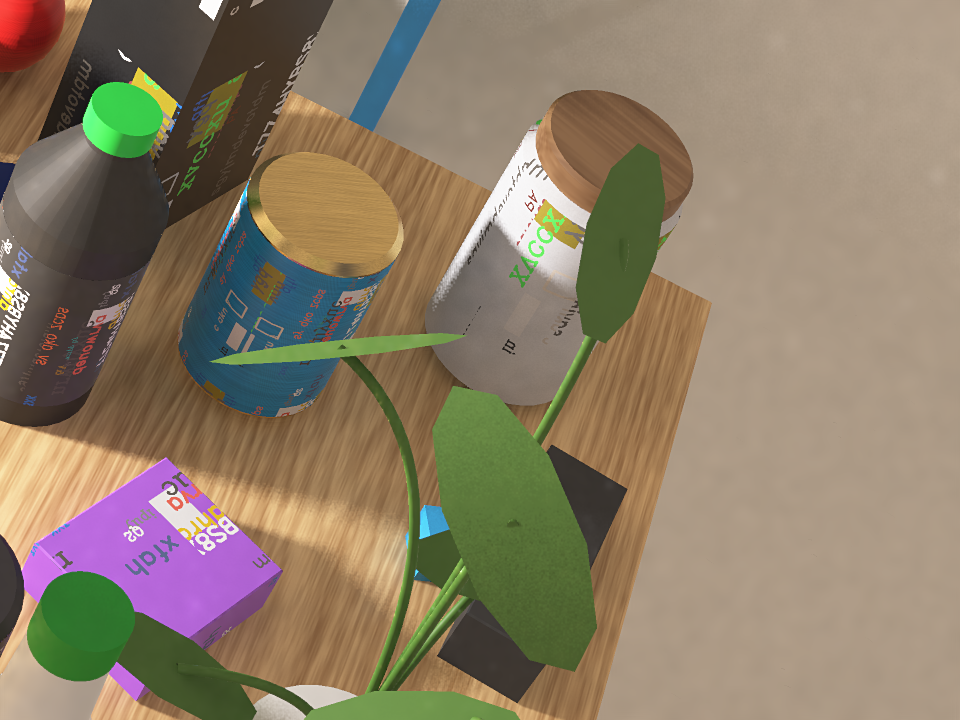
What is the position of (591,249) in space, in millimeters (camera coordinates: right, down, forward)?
(35, -34, 791)

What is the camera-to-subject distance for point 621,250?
2.645 ft

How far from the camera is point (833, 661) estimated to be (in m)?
2.379

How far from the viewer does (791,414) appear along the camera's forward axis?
8.456 feet

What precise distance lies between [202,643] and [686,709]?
124.7 cm

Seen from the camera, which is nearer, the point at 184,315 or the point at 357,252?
the point at 357,252

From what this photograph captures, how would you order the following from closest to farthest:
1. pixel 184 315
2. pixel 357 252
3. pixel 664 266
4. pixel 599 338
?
pixel 599 338
pixel 357 252
pixel 184 315
pixel 664 266

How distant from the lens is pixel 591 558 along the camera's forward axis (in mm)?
1161

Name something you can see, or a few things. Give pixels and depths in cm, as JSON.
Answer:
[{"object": "box", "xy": [161, 558], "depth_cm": 107.2}, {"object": "jar", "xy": [542, 245], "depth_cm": 117.5}]

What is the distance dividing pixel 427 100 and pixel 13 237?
5.353 ft

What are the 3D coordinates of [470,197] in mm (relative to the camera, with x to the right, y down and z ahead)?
(-5, -86, 1343)

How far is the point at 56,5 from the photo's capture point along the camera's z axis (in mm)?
1239

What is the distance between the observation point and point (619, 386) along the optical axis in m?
1.295

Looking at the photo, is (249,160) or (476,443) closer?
(476,443)

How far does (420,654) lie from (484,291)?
30.4 centimetres

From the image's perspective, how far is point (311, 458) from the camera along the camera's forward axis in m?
1.182

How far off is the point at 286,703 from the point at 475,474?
0.296 metres

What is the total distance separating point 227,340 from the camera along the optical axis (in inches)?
45.33
